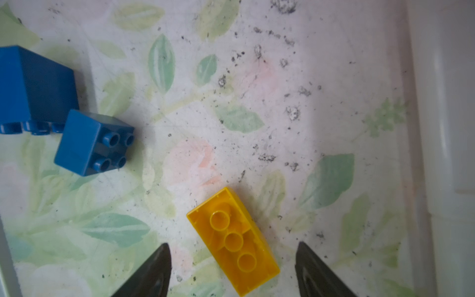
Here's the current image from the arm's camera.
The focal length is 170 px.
### From this camera angle, which side of the blue brick located at column 98, row 137 should you avoid searching to find the yellow lego located at column 220, row 219: left or right?
Left.

### Of the yellow lego located at column 220, row 219 and the blue brick located at column 98, row 137, how many sit further left in the photo than the blue brick located at column 98, row 137: one or none?
None.

